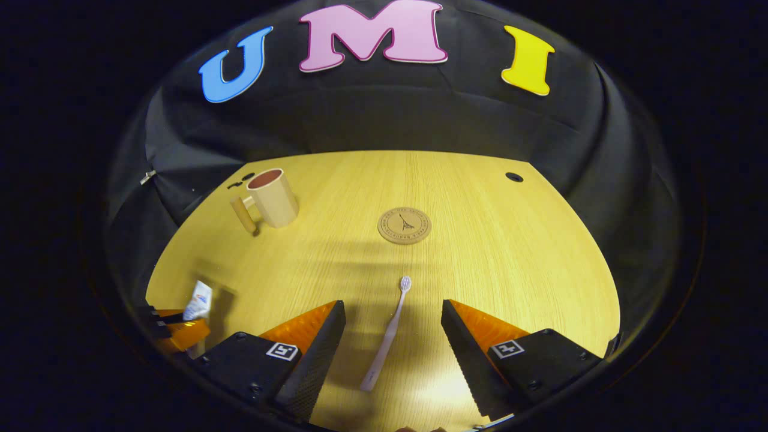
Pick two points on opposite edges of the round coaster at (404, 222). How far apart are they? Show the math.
True size ≈ 9.5 cm
Edges: (378, 225), (431, 225)
Apparent size = 431 - 378 = 53 px
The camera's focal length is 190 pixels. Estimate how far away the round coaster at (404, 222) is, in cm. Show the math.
Depth = focal length × true size / apparent size = 190 × 9.5 / 53 = 34.1 cm
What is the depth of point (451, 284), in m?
0.245
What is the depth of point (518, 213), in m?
0.342
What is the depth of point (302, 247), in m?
0.314
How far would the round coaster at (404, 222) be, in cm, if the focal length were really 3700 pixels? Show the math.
Depth = focal length × true size / apparent size = 3700 × 9.5 / 53 = 663.2 cm
